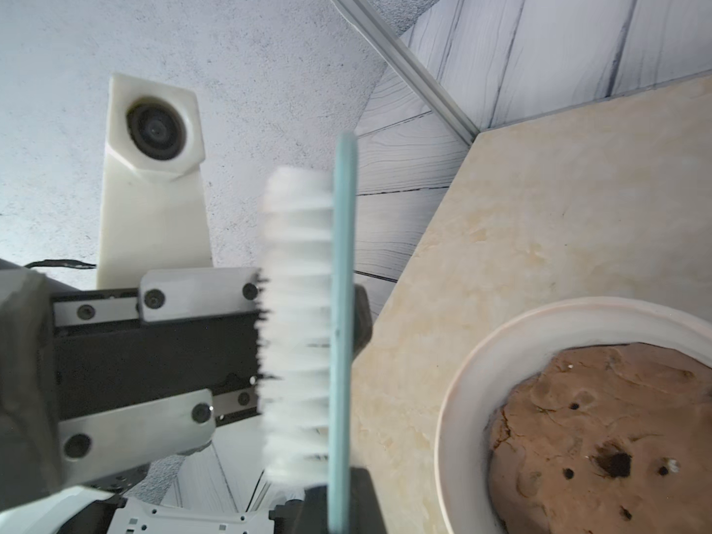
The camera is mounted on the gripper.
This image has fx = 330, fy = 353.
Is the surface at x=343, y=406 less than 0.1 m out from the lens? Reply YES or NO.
YES

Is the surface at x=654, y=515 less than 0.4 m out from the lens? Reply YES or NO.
YES

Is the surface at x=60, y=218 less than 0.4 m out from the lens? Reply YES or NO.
NO

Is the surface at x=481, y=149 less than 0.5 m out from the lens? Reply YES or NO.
NO

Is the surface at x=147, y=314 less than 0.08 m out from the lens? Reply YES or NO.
NO

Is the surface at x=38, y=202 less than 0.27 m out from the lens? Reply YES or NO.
NO

